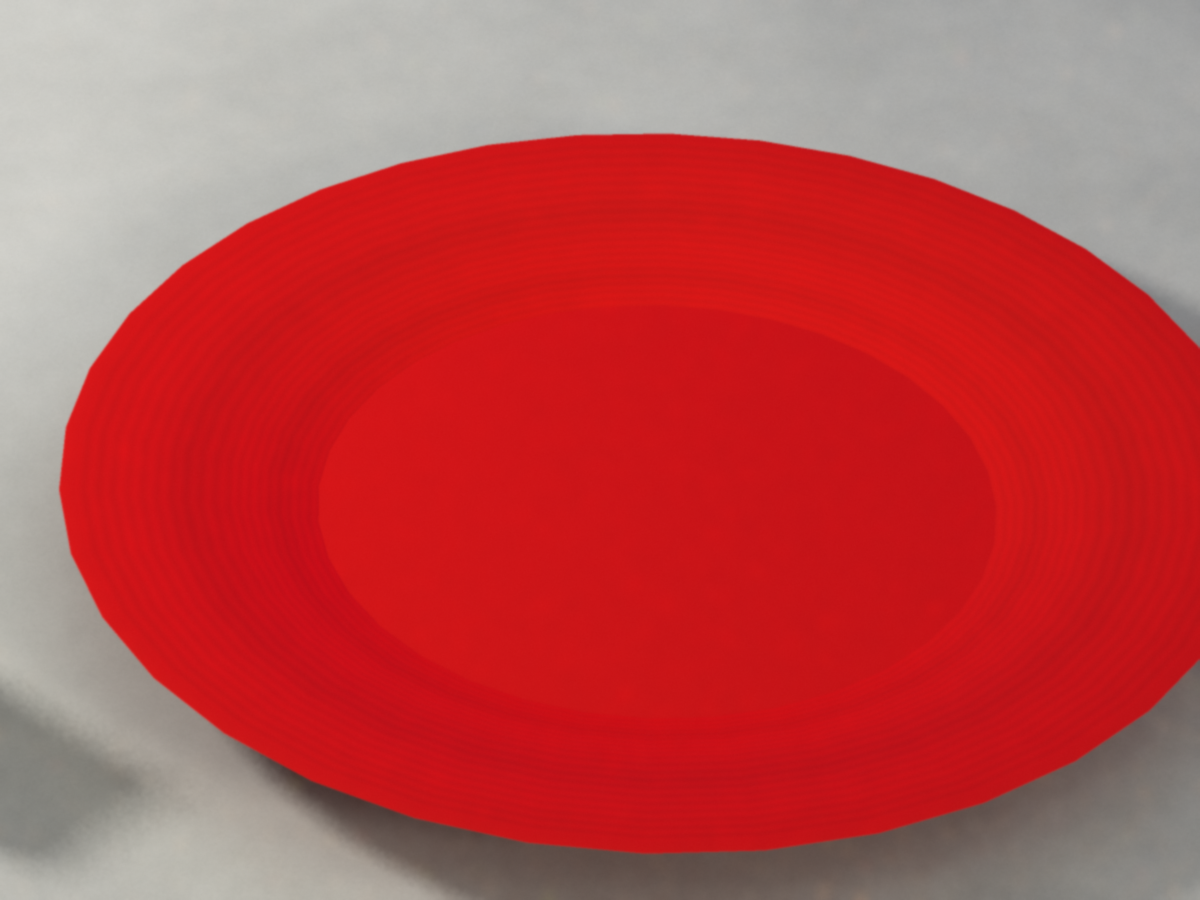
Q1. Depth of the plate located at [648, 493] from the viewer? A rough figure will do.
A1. 74cm

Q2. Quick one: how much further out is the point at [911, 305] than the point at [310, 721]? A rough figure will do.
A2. 12cm

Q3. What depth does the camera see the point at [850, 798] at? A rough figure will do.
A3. 65cm

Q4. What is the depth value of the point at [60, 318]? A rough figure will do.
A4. 79cm

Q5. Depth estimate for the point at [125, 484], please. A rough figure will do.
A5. 72cm

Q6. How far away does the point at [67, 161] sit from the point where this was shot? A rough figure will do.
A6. 85cm

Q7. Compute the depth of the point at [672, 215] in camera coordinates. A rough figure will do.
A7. 81cm

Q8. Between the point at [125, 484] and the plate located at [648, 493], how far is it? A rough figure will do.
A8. 11cm

